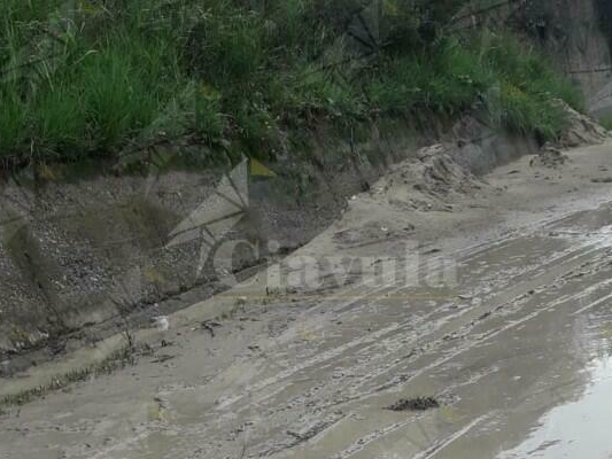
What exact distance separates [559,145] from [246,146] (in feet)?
23.3

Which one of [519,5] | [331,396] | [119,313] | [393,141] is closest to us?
[331,396]

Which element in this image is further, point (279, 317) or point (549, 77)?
point (549, 77)

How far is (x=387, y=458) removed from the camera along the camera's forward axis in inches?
137

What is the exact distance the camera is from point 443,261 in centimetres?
672

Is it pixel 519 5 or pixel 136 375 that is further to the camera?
pixel 519 5

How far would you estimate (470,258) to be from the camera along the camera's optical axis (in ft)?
22.1

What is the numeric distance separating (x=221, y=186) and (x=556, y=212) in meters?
3.40

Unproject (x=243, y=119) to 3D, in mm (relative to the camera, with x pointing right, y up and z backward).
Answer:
(-467, 827, -7146)

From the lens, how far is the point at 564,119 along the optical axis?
45.2 feet

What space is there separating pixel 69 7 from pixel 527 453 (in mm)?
4867

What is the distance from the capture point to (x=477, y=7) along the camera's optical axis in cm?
1415

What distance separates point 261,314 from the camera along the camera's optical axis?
561cm

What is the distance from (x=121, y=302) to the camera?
5.44 metres

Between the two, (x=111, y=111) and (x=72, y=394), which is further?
(x=111, y=111)

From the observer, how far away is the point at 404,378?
4336 mm

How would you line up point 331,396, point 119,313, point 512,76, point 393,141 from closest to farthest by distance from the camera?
point 331,396 → point 119,313 → point 393,141 → point 512,76

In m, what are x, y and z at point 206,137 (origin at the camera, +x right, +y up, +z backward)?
(-0.71, 0.66, -6.74)

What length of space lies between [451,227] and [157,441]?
4.54 metres

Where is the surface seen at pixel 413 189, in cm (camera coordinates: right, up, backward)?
(100, 37, -872)

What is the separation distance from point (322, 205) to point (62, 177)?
104 inches

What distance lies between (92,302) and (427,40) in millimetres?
6713

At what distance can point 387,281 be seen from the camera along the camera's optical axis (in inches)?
245
